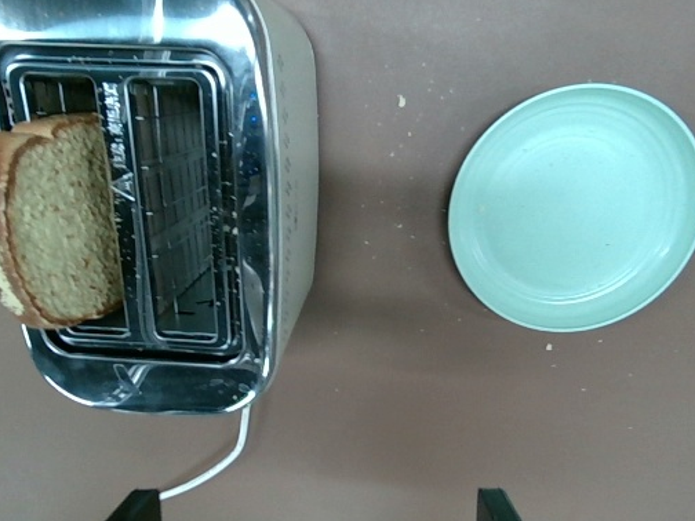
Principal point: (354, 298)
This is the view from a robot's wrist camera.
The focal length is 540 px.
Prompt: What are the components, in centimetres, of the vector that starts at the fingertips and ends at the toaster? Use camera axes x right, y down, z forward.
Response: (-6.6, -17.0, 8.6)

